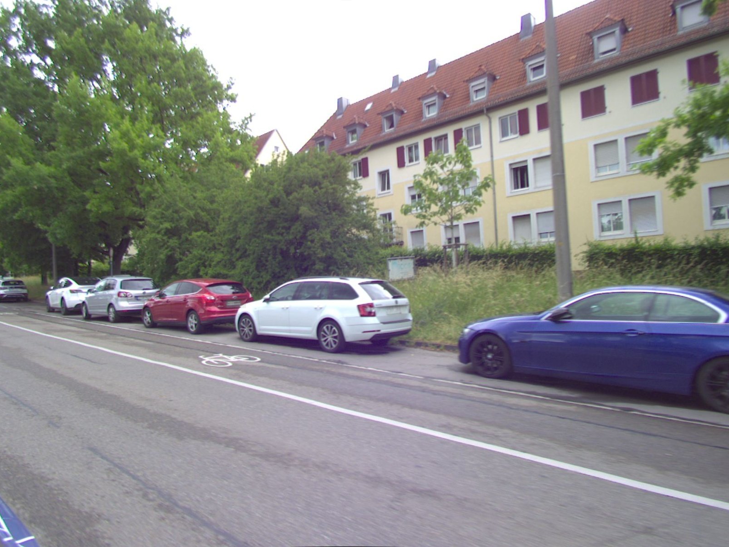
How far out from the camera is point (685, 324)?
5.22 meters

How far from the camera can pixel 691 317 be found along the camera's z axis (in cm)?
524

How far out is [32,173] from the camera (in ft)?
69.3

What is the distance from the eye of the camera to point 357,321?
8.51 m

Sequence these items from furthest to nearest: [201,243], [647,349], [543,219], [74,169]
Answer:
[74,169]
[543,219]
[201,243]
[647,349]

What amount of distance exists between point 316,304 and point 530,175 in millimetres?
18691

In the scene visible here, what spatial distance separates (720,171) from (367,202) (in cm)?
1444

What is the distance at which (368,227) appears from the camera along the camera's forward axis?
58.4ft

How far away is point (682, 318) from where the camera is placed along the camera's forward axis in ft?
17.3

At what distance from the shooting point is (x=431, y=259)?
21.5 meters

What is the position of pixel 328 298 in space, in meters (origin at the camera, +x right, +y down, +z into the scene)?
(-0.71, 0.48, 9.00)

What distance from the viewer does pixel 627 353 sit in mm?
5542

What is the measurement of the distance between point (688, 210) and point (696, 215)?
0.37 metres

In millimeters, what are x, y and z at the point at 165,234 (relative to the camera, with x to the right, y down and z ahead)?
(-8623, -1619, 19372)

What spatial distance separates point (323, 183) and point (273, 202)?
1.87 metres

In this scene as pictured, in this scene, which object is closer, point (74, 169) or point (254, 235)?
point (254, 235)

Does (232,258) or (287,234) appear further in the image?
(232,258)

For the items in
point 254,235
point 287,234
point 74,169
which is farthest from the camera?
point 74,169

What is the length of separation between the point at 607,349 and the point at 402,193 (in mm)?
24567

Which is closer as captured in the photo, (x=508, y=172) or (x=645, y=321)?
(x=645, y=321)

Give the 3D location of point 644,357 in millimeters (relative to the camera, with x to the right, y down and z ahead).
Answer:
(3263, 956, 5431)

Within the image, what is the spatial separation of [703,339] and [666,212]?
59.6 ft

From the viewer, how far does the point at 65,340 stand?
10804 millimetres
